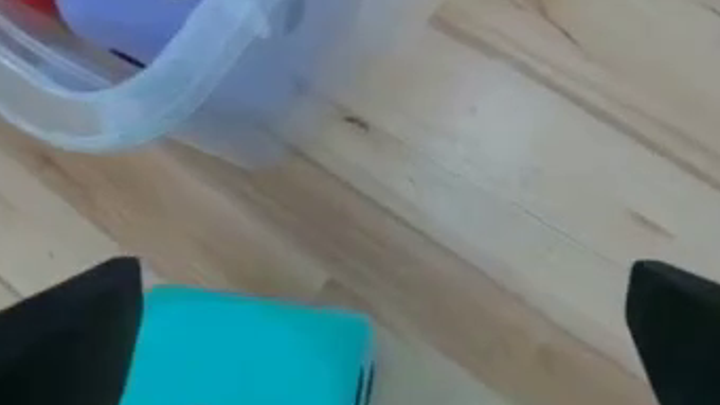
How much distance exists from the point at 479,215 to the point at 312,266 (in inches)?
2.79

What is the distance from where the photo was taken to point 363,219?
0.286m

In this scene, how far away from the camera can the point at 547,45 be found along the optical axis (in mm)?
288

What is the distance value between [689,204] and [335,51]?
0.155m

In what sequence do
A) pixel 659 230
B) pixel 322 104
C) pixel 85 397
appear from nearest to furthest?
pixel 85 397, pixel 659 230, pixel 322 104

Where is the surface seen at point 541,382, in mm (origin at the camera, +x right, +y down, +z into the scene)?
(68, 67, 267)

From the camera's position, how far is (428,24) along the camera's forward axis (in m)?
0.296

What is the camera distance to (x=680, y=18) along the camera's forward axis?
0.926ft

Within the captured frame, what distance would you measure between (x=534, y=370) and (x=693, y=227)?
0.265 ft

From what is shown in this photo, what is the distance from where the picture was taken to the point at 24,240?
304mm

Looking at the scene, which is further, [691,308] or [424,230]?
[424,230]

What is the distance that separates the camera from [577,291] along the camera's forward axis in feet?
0.888

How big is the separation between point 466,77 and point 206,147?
0.115 m

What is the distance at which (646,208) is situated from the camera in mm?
272

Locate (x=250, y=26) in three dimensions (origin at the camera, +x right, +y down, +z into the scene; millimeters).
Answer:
(-24, -39, 149)

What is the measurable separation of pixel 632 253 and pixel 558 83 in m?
0.073

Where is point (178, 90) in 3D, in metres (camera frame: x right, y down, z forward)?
(-0.039, -0.024, 0.146)

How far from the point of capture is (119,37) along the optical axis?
0.229 metres

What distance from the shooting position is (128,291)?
0.100m

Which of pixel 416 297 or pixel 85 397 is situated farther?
pixel 416 297

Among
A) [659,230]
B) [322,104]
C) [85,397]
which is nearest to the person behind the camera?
[85,397]

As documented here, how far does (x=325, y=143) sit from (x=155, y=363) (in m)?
0.124

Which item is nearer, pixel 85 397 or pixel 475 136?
pixel 85 397
